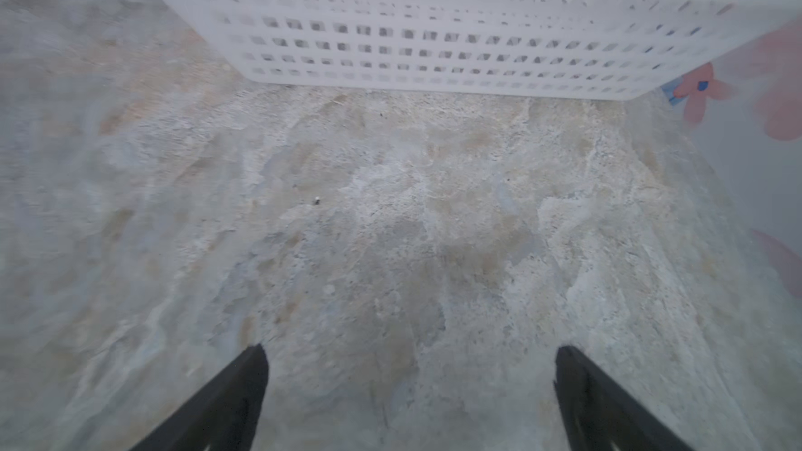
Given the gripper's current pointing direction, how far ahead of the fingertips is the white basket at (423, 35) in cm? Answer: Moving straight along its axis, the tool tip reaches the level of the white basket at (423, 35) after 10.7 cm.
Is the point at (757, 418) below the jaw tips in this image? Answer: Yes.
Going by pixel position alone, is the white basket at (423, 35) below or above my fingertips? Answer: In the shot, the white basket at (423, 35) is above the fingertips.
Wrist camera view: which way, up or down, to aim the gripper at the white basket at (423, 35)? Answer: As shown by the wrist cam, the gripper reaches the white basket at (423, 35) in aim by moving up.
